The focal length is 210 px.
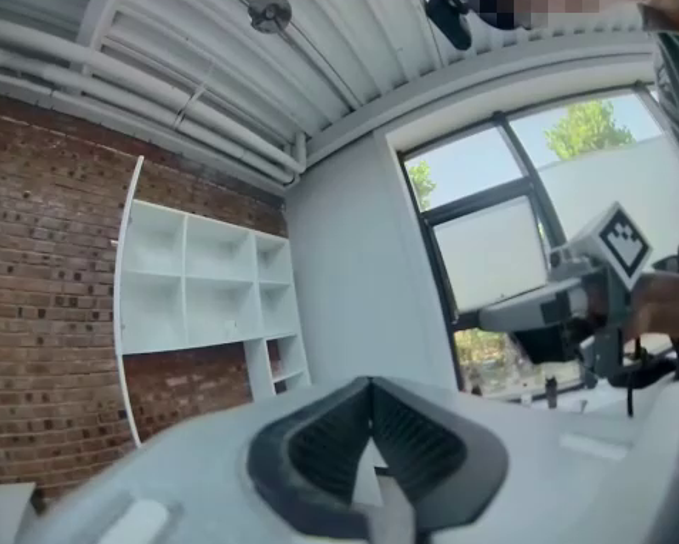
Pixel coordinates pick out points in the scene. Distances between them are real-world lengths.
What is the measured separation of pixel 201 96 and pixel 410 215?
173.1cm

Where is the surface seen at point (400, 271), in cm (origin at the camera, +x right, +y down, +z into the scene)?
(40.1, -0.5, 137.9)

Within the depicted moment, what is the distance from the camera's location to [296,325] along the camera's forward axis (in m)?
1.401

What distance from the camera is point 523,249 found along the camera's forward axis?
126.1 centimetres

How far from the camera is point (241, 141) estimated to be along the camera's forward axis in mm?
1423

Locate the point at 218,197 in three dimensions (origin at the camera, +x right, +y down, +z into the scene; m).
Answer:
(-0.905, -0.551, 1.474)

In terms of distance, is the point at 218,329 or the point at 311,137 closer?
the point at 218,329

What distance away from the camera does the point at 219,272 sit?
4.228 ft

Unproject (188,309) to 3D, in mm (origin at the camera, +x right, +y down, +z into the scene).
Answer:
(-829, 204, 1067)

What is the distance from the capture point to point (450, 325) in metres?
1.422

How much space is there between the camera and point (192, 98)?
0.904 metres

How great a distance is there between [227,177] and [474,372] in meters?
2.400

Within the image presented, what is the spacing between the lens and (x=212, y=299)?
1201 mm

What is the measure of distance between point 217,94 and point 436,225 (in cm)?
193.0

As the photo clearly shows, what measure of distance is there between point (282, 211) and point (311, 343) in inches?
49.23

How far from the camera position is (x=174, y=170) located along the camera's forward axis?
1.206 metres

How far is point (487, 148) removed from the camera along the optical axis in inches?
55.07

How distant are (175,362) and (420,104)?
2.358m

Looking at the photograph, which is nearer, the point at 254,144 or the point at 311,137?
the point at 254,144

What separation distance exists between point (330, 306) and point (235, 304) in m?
0.677
